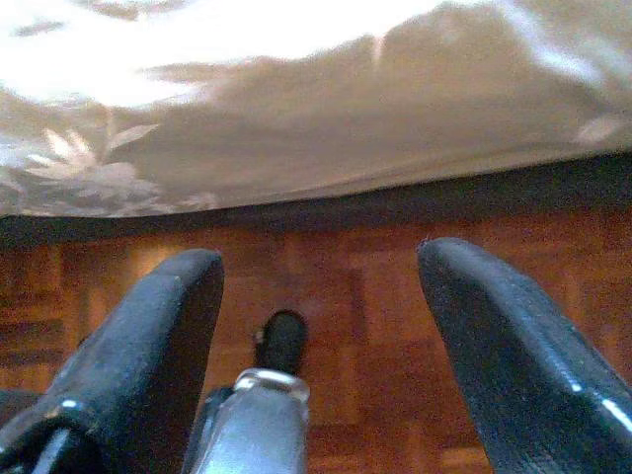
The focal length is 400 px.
Query: The spot at pixel (495, 305) — depth? [millimeters] Answer in a sentence.
Result: The estimated depth of the spot at pixel (495, 305) from the camera is 68 mm.
Query: Please report the distance between the lens and the spot at pixel (39, 148). [millimeters] Answer in a sentence.
Result: The camera's distance to the spot at pixel (39, 148) comes out to 341 mm.
Query: Guess how far the spot at pixel (98, 85) is from the lens. [millimeters] Answer in a sentence.
Result: Relative to the camera, the spot at pixel (98, 85) sits at a depth of 289 mm.
Query: From the camera's point of view, which is nearer: the spot at pixel (167, 130) or the spot at pixel (443, 297)? Answer in a sentence.
Result: Looking at the spot at pixel (167, 130) and the spot at pixel (443, 297), the camera sits closer to the spot at pixel (443, 297).
Query: how far apart the spot at pixel (443, 297) and the spot at pixel (39, 148)
[millimeters] Answer in a sentence.
Result: The distance separating the spot at pixel (443, 297) and the spot at pixel (39, 148) is roughly 378 mm.
